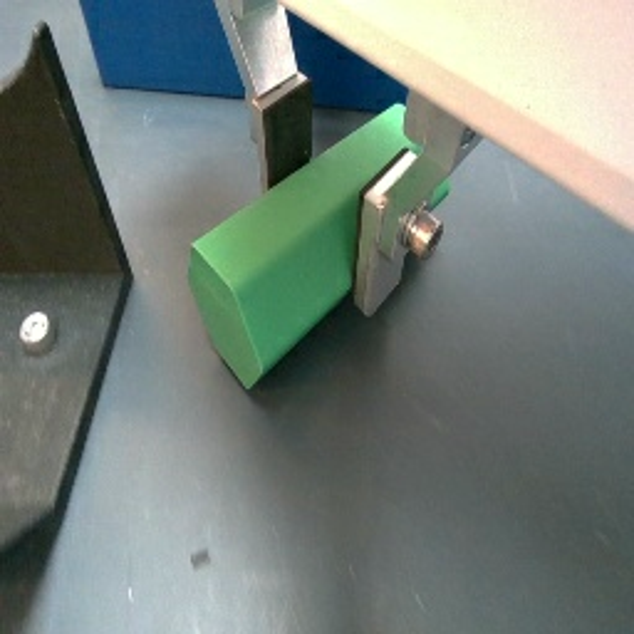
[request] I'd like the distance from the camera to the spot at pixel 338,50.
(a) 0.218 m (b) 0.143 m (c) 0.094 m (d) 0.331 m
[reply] (a)
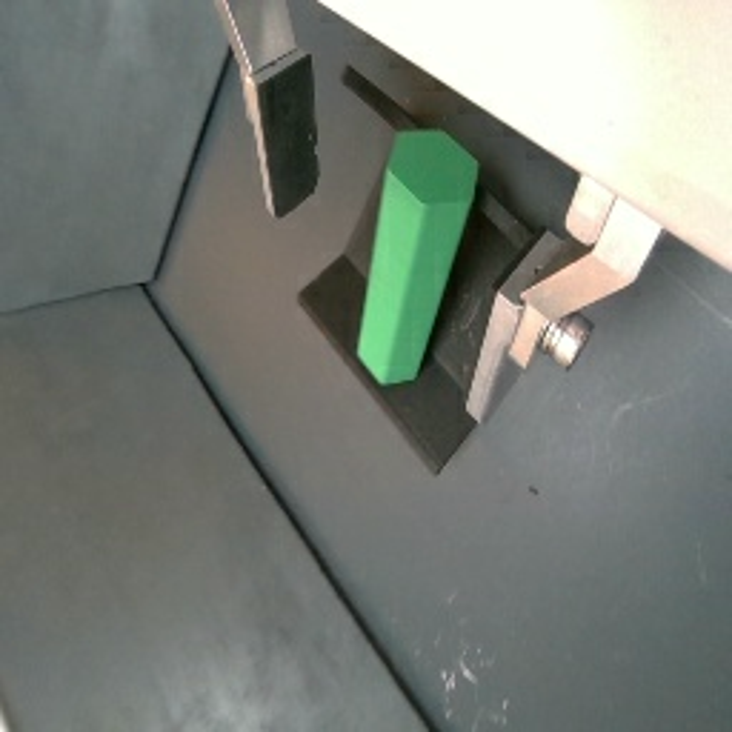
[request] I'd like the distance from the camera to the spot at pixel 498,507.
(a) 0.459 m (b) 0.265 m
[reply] (b)
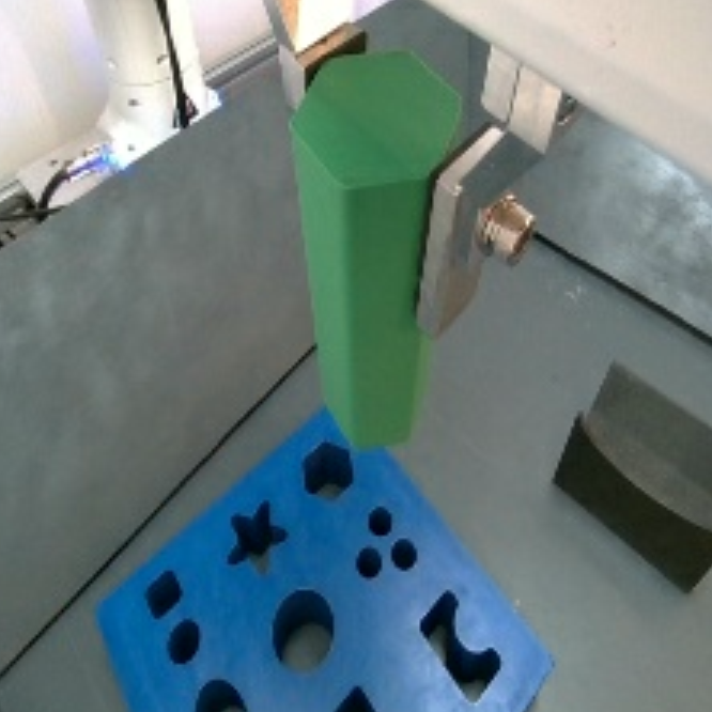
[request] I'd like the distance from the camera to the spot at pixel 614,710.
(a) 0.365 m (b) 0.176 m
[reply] (a)
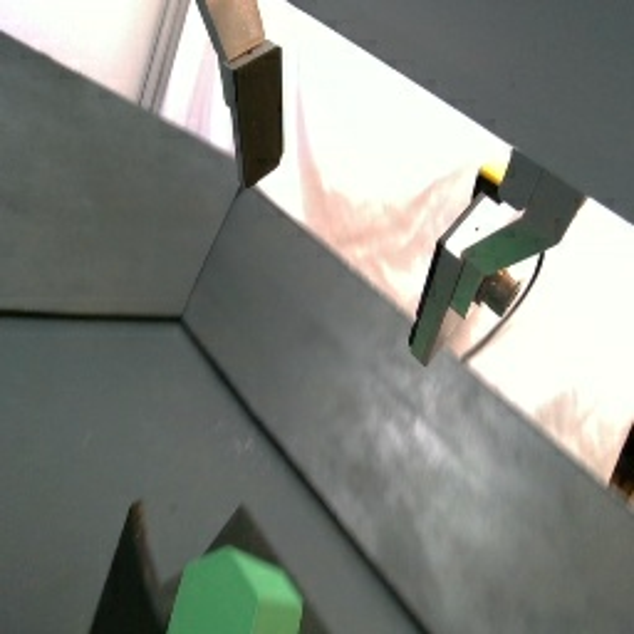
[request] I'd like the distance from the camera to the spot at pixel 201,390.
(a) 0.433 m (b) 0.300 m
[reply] (a)
